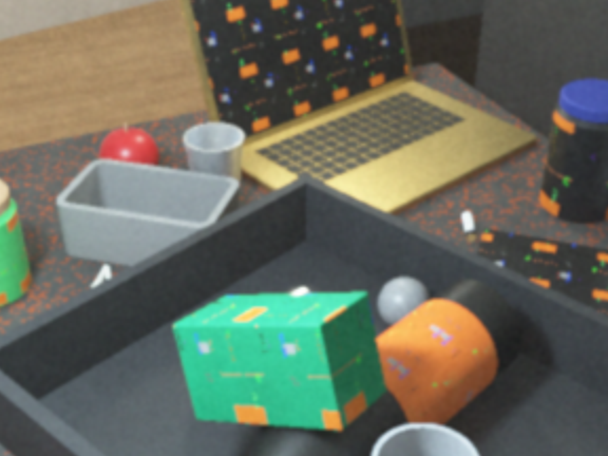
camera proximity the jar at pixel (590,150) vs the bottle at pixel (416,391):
bottle
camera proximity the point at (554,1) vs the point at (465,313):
point at (465,313)
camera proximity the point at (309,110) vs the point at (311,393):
point at (311,393)
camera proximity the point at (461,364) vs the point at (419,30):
point at (461,364)
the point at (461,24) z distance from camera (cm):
244.1
